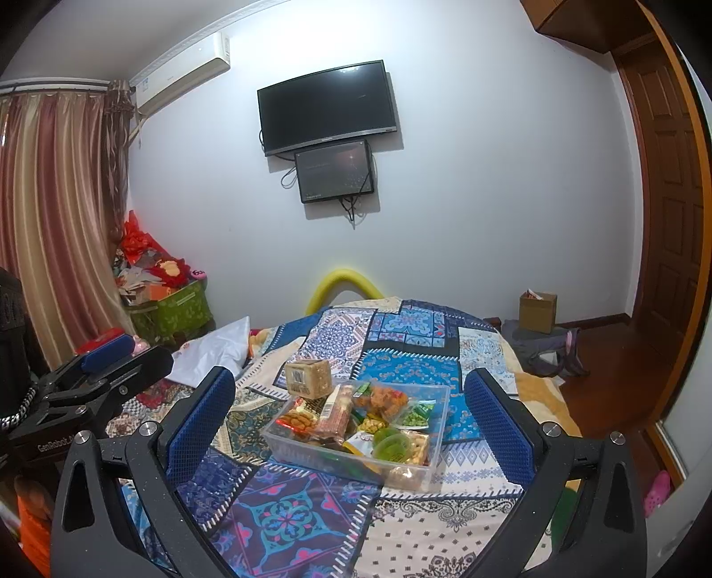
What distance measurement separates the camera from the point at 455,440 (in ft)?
1.18

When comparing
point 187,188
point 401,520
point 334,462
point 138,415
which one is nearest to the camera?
point 401,520

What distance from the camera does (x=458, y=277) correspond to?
4.759 ft

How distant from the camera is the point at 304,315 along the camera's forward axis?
67.15 inches

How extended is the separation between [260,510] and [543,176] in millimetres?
1769

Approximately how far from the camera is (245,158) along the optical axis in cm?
141.3

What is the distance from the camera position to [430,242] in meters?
1.42

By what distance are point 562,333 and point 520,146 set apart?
1016mm

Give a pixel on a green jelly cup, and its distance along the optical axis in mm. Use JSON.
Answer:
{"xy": [393, 445], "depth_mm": 301}

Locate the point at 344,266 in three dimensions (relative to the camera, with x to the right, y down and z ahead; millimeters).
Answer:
(-21, -163, 1550)

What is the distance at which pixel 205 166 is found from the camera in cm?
146.5

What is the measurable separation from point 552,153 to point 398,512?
1737 mm

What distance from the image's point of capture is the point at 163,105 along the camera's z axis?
1.34 metres

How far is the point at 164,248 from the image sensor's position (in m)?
1.72

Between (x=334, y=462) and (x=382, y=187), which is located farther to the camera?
(x=382, y=187)

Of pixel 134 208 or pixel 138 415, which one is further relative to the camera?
pixel 134 208

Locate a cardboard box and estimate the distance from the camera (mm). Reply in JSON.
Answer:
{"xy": [538, 311], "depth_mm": 1126}

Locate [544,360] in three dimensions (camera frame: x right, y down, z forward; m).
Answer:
(0.961, 0.322, 1.073)

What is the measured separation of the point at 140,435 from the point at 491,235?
1572 mm
